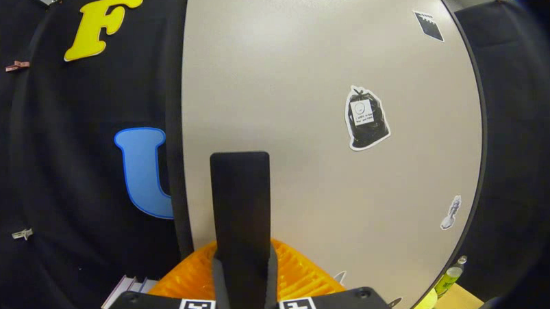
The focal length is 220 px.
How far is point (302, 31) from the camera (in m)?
0.154
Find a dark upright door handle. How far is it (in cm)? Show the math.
Pixel: (240, 214)
Endpoints: (215, 234), (270, 232)
Apparent size = √((270 − 215)² + (234 − 232)²) = 55 px
Real size ≈ 3.1 cm
Distance from the camera = focal length × real size ÷ apparent size = 220 × 3.1 ÷ 55 = 12.4 cm
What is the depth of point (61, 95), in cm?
51.5
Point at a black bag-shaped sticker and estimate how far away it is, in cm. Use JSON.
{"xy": [367, 118], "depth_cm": 16.2}
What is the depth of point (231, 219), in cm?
11.9
